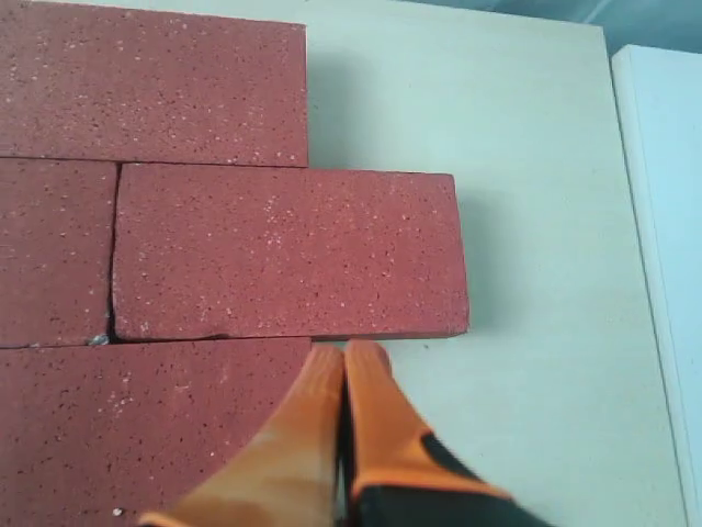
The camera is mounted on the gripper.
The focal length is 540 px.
How long is a straight line from the fingertips to the brick at (235,251)?
25.1 centimeters.
